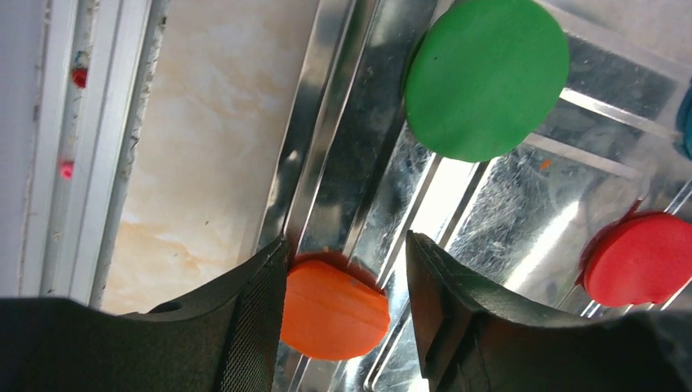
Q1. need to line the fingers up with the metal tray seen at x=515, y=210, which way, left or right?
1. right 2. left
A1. 1

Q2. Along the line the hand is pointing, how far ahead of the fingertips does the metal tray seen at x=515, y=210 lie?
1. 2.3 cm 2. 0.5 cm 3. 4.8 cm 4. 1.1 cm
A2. 1

